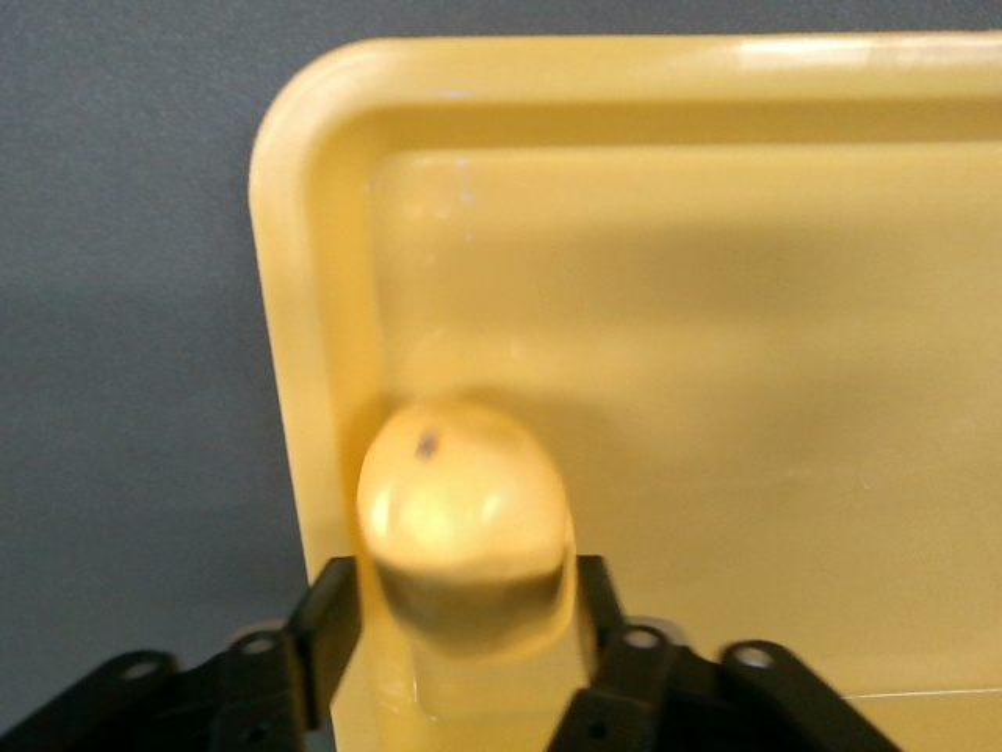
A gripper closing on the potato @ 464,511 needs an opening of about 0.054 meters.
